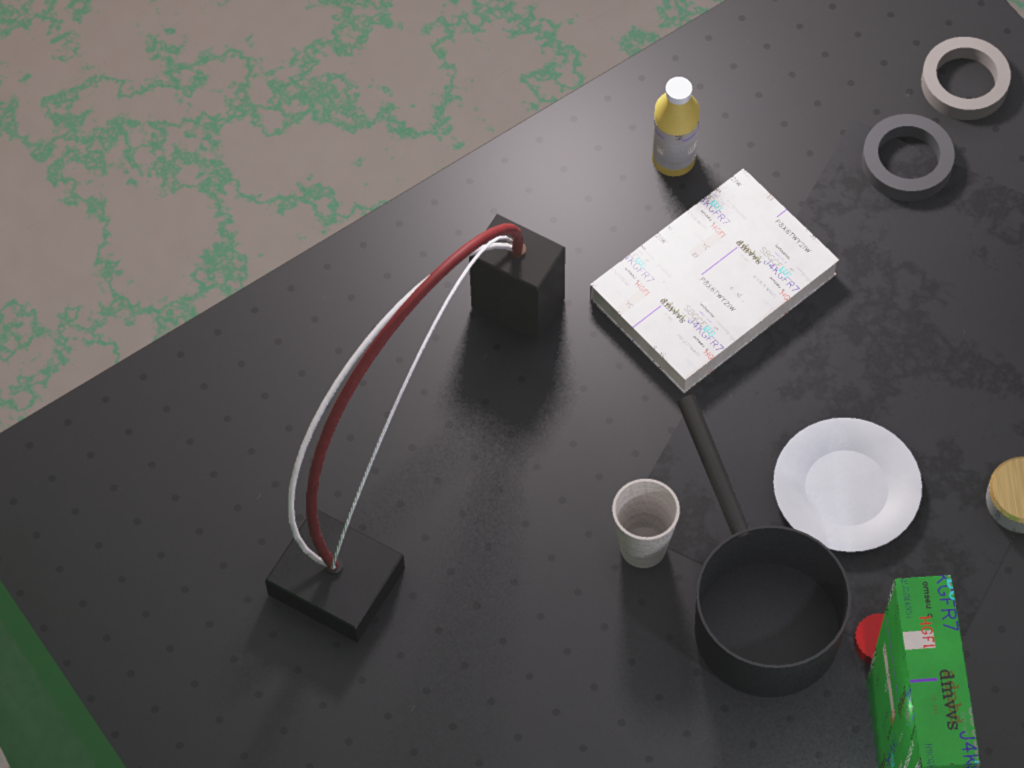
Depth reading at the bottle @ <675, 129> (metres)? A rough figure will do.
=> Somewhere near 3.4 meters.
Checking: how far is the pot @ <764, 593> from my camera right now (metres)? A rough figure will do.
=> Roughly 3.3 meters from the viewpoint.
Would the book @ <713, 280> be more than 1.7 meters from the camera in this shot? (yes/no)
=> yes
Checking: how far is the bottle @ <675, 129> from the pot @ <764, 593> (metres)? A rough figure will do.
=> Roughly 0.6 meters.
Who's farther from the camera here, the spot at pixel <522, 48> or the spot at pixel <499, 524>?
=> Farther: the spot at pixel <522, 48>
